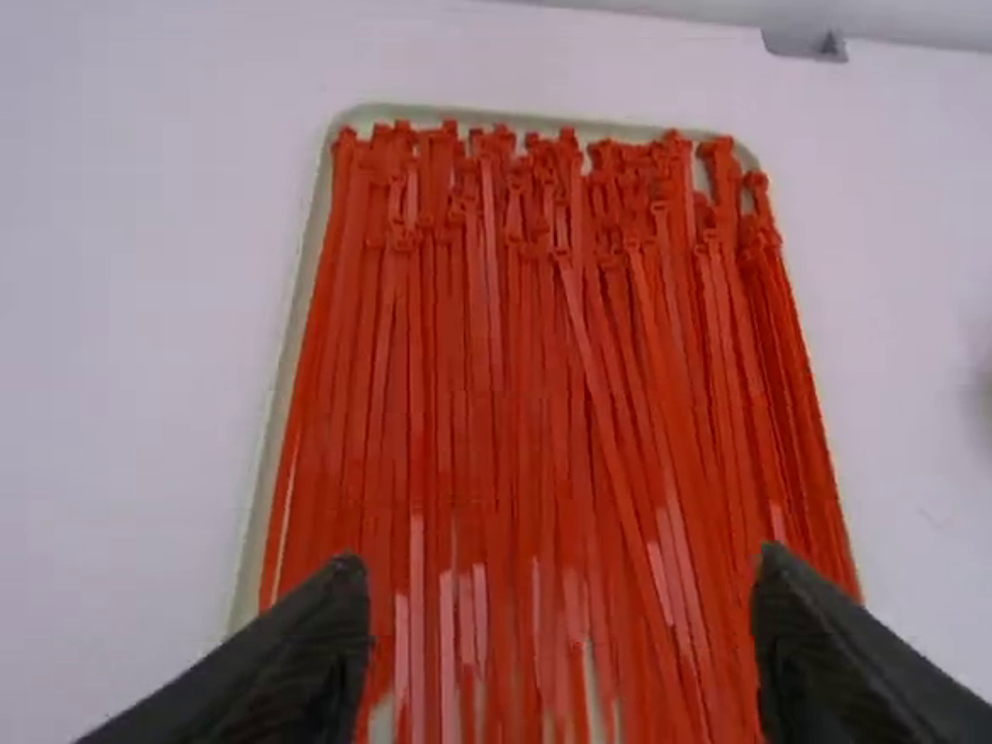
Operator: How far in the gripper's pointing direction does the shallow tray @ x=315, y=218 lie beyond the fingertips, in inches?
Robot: around 10.6 in
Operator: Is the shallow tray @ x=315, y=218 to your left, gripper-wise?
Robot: yes
